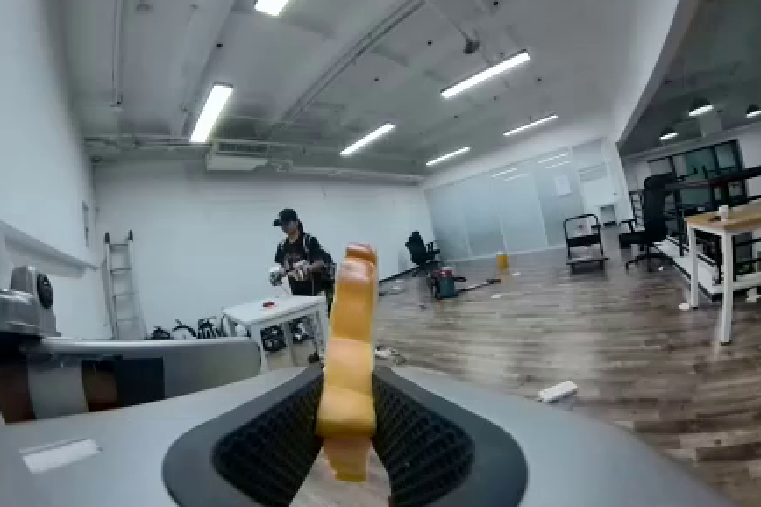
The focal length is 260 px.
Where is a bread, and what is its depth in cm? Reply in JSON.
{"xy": [349, 341], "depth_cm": 11.6}
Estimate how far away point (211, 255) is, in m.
3.924
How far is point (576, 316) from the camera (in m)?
2.032
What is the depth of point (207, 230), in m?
3.971
